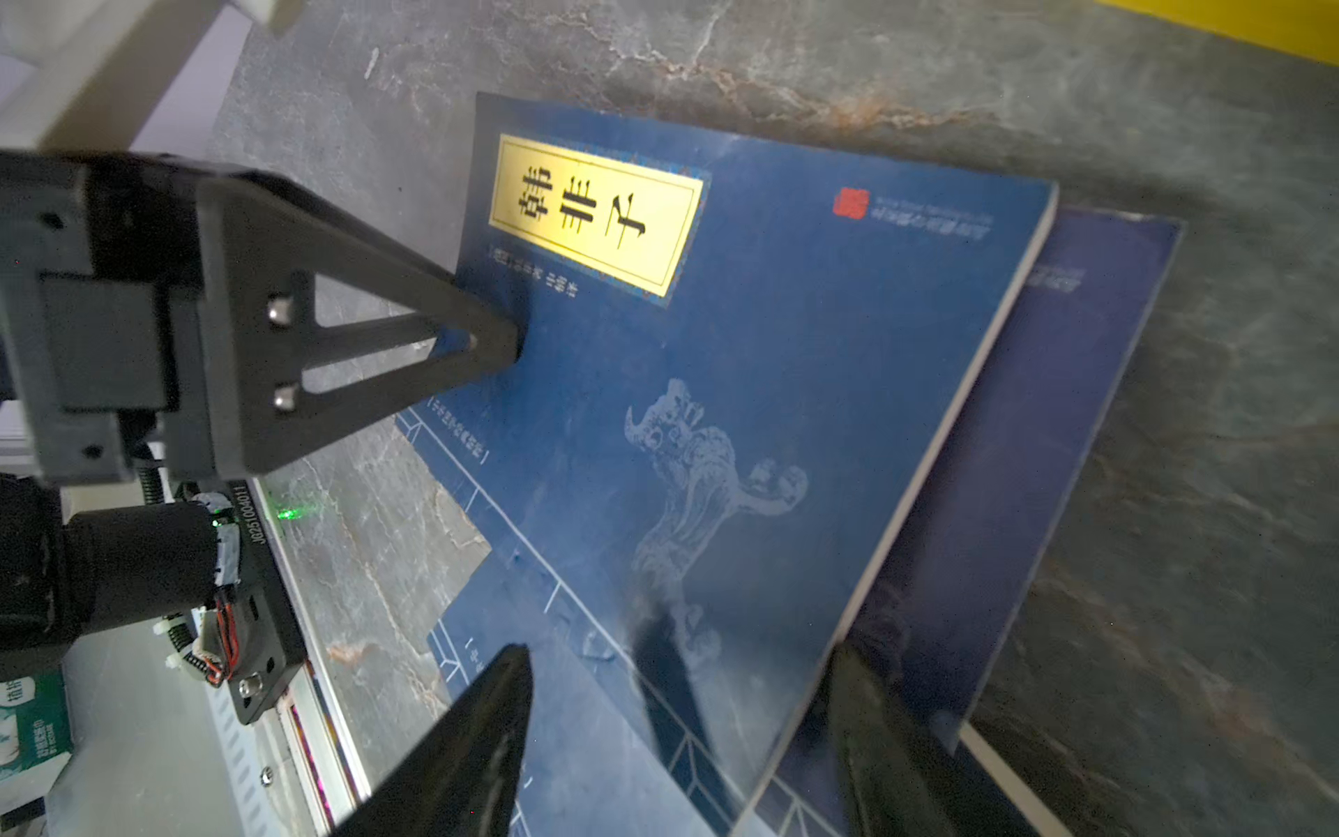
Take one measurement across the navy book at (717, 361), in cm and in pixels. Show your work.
Physical size ≈ 14.2 cm
Endpoints: (633, 727), (769, 142)
Size in the image = √((769 − 633)² + (727 − 142)²) = 601 px
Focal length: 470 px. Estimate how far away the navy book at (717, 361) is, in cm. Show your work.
Depth = focal length × physical size ÷ size in the image = 470 × 14.2 ÷ 601 = 11.1 cm
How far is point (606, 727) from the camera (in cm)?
13.3
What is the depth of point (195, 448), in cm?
11.2
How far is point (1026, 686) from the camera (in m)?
0.12
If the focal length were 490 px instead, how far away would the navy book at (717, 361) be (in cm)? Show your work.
Depth = focal length × physical size ÷ size in the image = 490 × 14.2 ÷ 601 = 11.6 cm
